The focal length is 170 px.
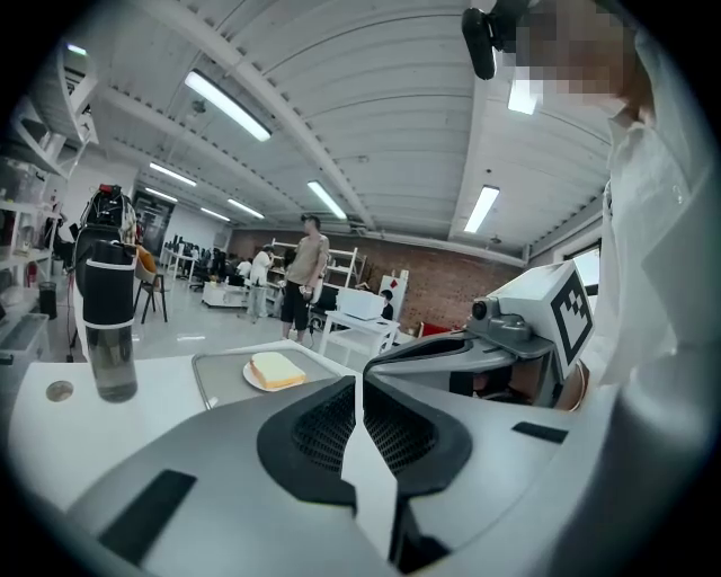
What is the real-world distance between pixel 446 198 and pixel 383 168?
3.936 ft

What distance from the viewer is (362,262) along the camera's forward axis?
4419 mm

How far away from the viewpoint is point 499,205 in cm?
209.8

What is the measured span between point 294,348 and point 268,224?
5963 millimetres

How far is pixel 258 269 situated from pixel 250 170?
2224 mm

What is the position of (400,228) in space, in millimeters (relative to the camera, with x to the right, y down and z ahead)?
(1051, -1602, 4166)

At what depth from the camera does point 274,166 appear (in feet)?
8.627

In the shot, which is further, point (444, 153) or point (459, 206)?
point (459, 206)

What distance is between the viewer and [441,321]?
3.704 m

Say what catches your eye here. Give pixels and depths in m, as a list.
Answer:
- bread (278, 367): 0.402 m

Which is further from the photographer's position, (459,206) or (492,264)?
(492,264)

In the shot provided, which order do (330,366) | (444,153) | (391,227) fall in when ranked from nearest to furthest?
(330,366) → (444,153) → (391,227)

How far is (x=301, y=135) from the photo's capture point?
1.660 meters

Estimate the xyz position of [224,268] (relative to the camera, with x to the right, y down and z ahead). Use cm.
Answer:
(-423.2, -68.8, 453.8)

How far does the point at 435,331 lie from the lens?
128.41 inches

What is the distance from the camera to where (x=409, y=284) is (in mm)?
4043

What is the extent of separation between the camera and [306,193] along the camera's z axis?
3547 mm

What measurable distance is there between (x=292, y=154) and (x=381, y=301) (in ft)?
9.069
